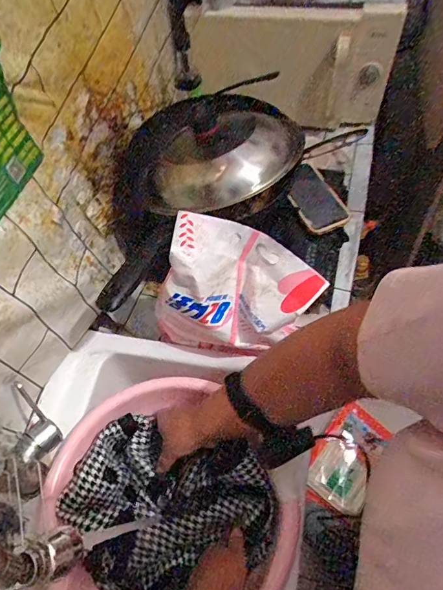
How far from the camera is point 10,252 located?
0.49 meters

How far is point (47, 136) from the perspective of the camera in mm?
549

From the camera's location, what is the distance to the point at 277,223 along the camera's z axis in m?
0.72

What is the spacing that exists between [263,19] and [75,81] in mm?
549

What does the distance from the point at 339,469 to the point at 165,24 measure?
84.3cm

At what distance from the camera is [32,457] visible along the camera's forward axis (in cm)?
52.0

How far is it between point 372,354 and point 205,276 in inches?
10.29

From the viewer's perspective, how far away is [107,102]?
2.218 ft

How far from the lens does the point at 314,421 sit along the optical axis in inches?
19.28

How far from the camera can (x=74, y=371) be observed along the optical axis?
25.74 inches

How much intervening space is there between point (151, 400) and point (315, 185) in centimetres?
48.0

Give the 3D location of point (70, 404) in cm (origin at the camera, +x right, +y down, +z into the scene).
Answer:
(-24.0, 17.5, 63.6)

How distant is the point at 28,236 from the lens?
0.52m

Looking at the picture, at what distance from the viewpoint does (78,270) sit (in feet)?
2.04

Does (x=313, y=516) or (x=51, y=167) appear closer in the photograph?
(x=313, y=516)

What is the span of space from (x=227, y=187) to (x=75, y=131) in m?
0.23

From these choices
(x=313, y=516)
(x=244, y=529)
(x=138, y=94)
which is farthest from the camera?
(x=138, y=94)

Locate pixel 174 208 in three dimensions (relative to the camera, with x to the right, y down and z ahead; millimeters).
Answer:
(-74, -134, 647)

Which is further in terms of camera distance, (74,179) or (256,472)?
(74,179)

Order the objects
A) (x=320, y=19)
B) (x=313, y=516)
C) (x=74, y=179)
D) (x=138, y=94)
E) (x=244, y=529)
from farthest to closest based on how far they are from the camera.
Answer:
(x=320, y=19)
(x=138, y=94)
(x=74, y=179)
(x=244, y=529)
(x=313, y=516)

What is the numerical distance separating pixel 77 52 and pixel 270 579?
2.410 feet

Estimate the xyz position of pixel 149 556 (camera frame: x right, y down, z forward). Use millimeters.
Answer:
(-100, 361, 540)

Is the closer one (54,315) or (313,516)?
(313,516)
